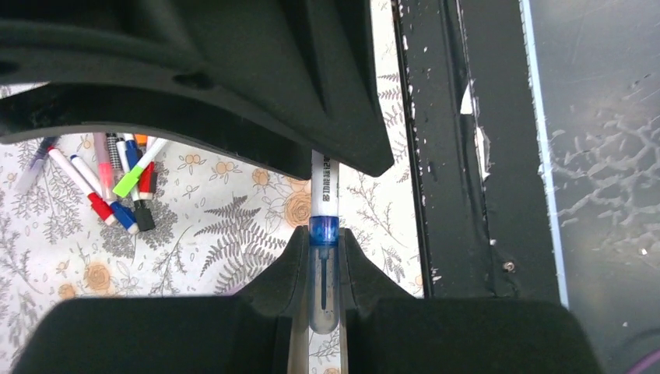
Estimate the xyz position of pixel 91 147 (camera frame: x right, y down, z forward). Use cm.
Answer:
(-26.6, -4.7, 36.7)

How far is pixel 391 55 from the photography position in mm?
345

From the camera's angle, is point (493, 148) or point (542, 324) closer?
point (542, 324)

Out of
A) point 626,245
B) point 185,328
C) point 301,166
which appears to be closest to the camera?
point 185,328

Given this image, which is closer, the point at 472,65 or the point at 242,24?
the point at 242,24

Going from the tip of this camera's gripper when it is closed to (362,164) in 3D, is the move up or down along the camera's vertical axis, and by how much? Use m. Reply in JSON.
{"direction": "up", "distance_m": 0.028}

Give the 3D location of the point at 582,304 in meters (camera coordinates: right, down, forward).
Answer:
(0.246, 0.111, 0.324)

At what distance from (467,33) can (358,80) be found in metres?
0.288

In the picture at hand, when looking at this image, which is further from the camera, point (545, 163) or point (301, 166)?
point (545, 163)

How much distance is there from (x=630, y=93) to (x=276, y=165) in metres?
0.372

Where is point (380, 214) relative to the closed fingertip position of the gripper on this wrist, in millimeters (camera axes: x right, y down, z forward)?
(52, 6, 193)

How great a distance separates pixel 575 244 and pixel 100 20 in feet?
1.296

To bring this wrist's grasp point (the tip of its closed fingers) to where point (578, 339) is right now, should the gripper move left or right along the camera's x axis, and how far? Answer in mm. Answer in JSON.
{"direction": "right", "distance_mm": 27}

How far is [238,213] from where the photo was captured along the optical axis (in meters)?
0.353

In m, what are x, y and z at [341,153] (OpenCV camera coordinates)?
(0.003, -0.012, 0.107)

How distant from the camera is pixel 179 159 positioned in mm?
359

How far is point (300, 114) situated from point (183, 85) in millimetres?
31

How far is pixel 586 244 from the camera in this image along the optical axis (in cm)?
32.4

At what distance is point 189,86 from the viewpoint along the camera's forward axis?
0.074 m

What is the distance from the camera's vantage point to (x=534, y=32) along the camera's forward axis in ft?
1.088

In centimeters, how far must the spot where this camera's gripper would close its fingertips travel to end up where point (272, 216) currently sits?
21.0

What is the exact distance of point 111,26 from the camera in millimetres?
66

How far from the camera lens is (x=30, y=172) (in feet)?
1.217

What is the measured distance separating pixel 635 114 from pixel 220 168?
41.9 centimetres

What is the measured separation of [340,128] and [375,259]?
0.841ft

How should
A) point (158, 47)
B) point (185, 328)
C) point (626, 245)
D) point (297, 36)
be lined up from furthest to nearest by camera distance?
1. point (626, 245)
2. point (297, 36)
3. point (158, 47)
4. point (185, 328)

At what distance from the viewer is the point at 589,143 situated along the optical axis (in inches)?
12.81
